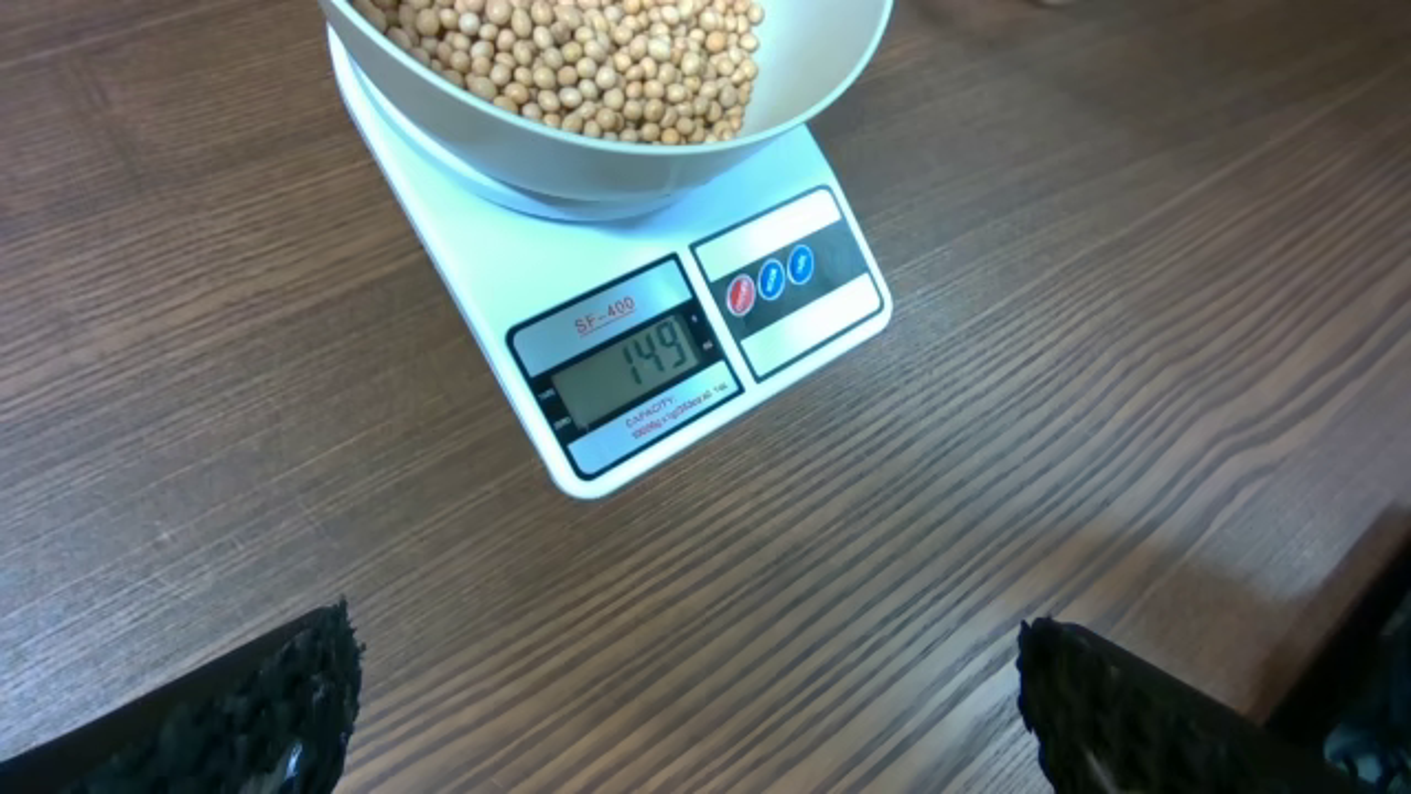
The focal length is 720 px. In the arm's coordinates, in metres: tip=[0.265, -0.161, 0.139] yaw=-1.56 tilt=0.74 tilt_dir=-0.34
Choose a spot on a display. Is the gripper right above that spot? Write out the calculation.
Display: pixel (653, 353)
Where the gripper would land: (565, 599)
Gap right in the picture ≈ 0.024 m
Gap up in the picture ≈ 0.083 m
Picture right, in the arm's axes = (cos(yaw), sin(yaw)) = (cos(-1.56), sin(-1.56)) = (0.011, -1.000)
Picture up, in the arm's axes = (-sin(yaw), cos(yaw)) = (1.000, 0.011)
Move = gap right × picture right + gap up × picture up = 0.024 × (0.011, -1.000) + 0.083 × (1.000, 0.011) = (0.083, -0.023) m
New position = tip + move = (0.265, -0.161) + (0.083, -0.023) = (0.348, -0.184) m
Distance to move = √(0.083² + (-0.023)²) = 0.086 m
Lined up (within 0.02 m)? 0.086 ≥ 0.02, so no
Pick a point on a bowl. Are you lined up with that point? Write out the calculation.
Bowl: pixel (821, 34)
Where the gripper would land: (565, 599)
Gap right in the picture ≈ 0.062 m
Gap up in the picture ≈ 0.174 m
Picture right, in the arm's axes = (cos(yaw), sin(yaw)) = (cos(-1.56), sin(-1.56)) = (0.011, -1.000)
Picture up, in the arm's axes = (-sin(yaw), cos(yaw)) = (1.000, 0.011)
Move = gap right × picture right + gap up × picture up = 0.062 × (0.011, -1.000) + 0.174 × (1.000, 0.011) = (0.175, -0.060) m
New position = tip + move = (0.265, -0.161) + (0.175, -0.060) = (0.440, -0.221) m
Distance to move = √(0.175² + (-0.060)²) = 0.185 m
Lined up (within 0.02 m)? 0.185 ≥ 0.02, so no
